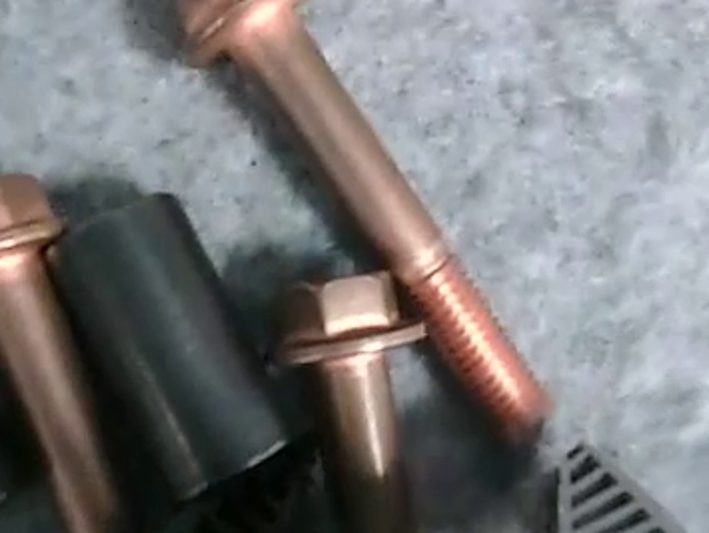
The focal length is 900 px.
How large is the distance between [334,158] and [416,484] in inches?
1.72

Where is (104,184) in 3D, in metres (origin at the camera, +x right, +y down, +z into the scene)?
(-0.032, -0.010, 0.116)

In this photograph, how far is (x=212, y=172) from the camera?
0.389 ft

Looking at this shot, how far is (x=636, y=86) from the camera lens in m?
0.13

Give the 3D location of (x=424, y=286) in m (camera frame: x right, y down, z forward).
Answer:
(0.009, 0.003, 0.113)

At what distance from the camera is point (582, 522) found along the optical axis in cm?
10.1

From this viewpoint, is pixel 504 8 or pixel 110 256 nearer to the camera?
pixel 110 256

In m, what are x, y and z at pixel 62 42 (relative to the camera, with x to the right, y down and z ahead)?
(-0.037, -0.028, 0.118)

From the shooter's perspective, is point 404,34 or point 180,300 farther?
point 404,34

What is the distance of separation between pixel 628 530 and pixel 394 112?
61 mm

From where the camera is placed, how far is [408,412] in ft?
0.39

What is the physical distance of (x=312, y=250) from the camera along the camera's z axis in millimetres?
119

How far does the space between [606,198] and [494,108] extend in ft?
0.07

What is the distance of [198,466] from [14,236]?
0.106 feet

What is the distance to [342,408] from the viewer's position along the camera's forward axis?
0.11 meters

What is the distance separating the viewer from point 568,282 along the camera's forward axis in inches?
4.87

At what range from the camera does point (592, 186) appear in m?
0.13

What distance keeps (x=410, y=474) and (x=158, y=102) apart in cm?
5.9

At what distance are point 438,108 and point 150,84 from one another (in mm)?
38

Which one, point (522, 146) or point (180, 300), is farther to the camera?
point (522, 146)

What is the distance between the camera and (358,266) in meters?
0.12
